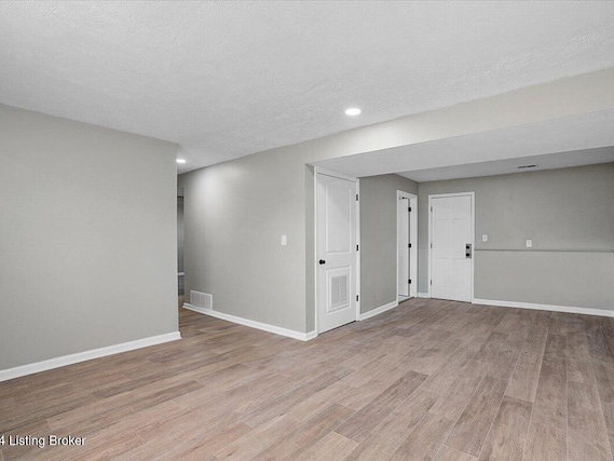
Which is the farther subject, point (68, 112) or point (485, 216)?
point (485, 216)

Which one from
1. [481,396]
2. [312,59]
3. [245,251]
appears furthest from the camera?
[245,251]

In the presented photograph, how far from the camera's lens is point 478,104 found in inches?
112

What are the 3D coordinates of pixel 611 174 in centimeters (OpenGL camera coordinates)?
(485, 89, -524)

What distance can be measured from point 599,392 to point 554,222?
150 inches

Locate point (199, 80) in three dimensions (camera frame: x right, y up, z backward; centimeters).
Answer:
(-83, 115, -255)

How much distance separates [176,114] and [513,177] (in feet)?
18.9

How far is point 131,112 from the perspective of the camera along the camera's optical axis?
323cm

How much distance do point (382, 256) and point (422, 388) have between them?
2.96 meters

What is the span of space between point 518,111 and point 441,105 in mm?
609

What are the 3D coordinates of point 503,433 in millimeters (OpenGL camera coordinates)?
(1301, -1343, -2180)

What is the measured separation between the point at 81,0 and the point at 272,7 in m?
0.97

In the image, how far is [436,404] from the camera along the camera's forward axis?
101 inches

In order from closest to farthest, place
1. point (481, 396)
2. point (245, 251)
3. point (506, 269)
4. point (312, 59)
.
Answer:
point (312, 59)
point (481, 396)
point (245, 251)
point (506, 269)

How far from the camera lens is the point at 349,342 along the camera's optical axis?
4.03 m

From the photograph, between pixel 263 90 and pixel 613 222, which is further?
pixel 613 222

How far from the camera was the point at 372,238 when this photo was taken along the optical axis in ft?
17.7

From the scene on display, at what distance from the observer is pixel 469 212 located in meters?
6.43

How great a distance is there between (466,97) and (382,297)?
361cm

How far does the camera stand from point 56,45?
211 cm

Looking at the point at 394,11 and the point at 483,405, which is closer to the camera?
the point at 394,11

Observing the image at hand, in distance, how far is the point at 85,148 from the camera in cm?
355

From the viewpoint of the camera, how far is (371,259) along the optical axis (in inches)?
210
